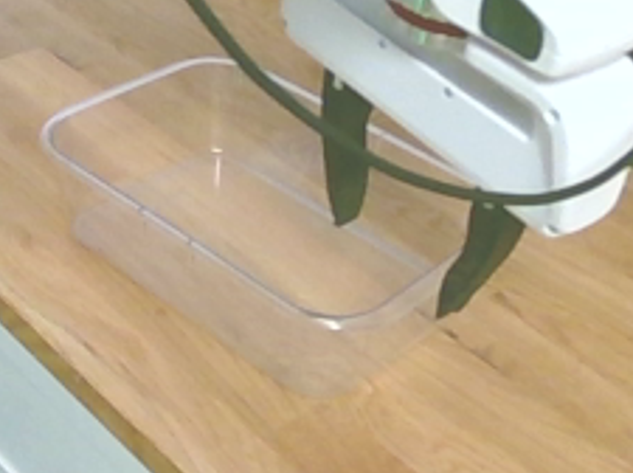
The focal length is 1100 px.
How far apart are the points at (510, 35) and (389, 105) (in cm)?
10.6
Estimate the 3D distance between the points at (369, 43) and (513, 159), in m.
0.096
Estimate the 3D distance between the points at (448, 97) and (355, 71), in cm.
6.4
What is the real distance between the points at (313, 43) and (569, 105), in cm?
16.7
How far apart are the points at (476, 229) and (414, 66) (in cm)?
8.1
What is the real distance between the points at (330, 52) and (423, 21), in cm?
8.6
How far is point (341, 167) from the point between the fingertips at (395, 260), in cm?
5.8
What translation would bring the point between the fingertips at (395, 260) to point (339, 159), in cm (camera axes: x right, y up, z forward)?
-3.1, 5.4, -0.9
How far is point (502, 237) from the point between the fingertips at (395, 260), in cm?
8.3
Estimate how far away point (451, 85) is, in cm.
48.1
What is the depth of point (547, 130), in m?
0.438
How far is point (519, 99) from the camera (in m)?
0.454
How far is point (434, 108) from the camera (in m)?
0.495
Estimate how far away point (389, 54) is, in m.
0.508
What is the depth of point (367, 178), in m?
0.601
